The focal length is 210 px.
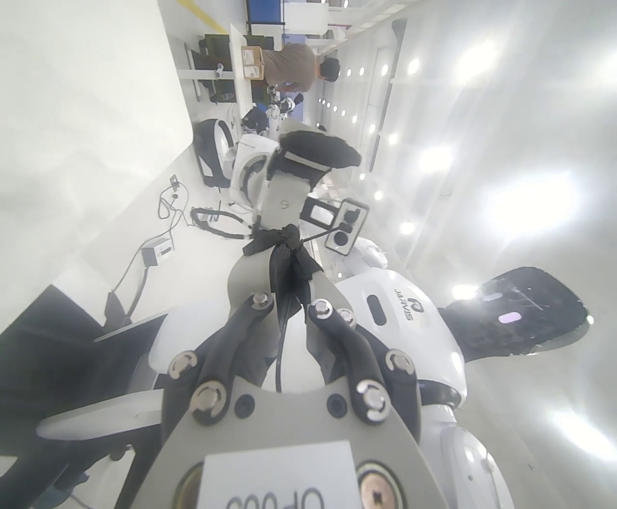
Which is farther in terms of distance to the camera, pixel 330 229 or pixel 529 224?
pixel 529 224

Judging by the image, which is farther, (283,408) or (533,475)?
(533,475)

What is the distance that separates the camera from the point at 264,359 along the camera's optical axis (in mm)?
93

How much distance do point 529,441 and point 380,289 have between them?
14.615 feet

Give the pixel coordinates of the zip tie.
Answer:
(289, 237)

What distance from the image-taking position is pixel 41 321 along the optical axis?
515mm

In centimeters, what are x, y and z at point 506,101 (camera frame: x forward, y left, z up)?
(297.9, -290.6, 209.3)

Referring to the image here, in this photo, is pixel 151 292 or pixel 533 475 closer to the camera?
pixel 151 292

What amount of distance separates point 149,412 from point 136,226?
1.353 m

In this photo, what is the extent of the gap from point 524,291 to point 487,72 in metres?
4.548

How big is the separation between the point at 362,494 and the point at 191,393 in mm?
51

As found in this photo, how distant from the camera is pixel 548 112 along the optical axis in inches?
102.20

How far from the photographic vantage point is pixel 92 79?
34.5 cm

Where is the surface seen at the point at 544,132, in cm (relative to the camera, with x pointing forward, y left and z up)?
(264.8, -305.2, 148.1)

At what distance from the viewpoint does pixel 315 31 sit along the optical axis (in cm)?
546.8

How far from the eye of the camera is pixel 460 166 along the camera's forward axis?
11.964ft

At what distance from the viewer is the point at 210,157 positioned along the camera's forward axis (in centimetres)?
227.7

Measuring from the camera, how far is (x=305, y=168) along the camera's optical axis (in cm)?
18.1
